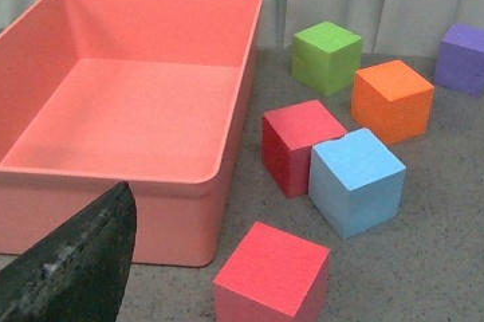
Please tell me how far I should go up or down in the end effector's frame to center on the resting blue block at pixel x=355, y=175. 19.6 centimetres down
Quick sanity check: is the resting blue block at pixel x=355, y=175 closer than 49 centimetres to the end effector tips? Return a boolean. true
